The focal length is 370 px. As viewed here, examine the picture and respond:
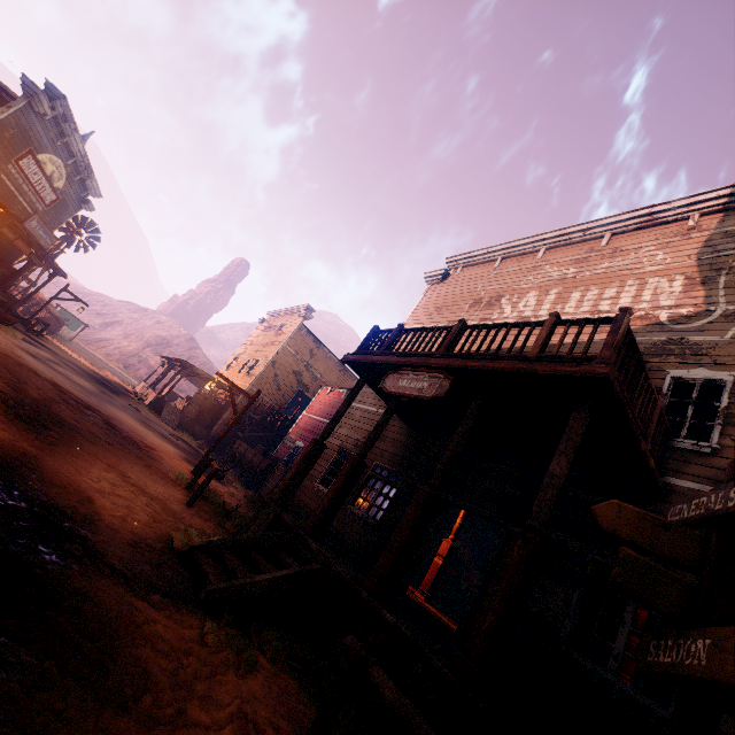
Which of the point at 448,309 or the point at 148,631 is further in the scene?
the point at 448,309

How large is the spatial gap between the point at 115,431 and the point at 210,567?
286 inches

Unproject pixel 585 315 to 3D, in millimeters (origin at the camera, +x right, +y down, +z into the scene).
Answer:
(5709, -1371, 9641)

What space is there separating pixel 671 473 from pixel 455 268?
1155cm

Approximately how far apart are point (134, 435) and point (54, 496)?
8.08 meters

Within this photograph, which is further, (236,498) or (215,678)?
(236,498)

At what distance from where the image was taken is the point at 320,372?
29.6 metres

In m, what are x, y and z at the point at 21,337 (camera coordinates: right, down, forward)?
(-14.32, -1.26, 15.20)

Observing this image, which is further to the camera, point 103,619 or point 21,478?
point 21,478

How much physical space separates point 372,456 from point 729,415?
8.08 m

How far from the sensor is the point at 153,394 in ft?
83.6

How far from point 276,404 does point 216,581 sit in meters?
23.5

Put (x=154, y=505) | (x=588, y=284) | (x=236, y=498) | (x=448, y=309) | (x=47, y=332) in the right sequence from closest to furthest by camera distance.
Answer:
(x=154, y=505) → (x=588, y=284) → (x=236, y=498) → (x=448, y=309) → (x=47, y=332)

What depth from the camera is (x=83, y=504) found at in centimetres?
461

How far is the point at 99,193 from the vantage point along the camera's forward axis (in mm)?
23156

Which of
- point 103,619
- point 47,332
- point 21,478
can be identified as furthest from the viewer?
point 47,332

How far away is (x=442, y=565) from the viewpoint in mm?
10258

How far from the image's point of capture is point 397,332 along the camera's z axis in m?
8.84

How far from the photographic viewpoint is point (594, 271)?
10508 mm

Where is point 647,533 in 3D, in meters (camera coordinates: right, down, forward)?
(1.95, 1.15, 2.56)

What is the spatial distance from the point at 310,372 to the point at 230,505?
1931 cm

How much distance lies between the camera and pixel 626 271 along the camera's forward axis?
9750 mm

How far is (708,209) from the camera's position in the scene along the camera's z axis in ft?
30.3
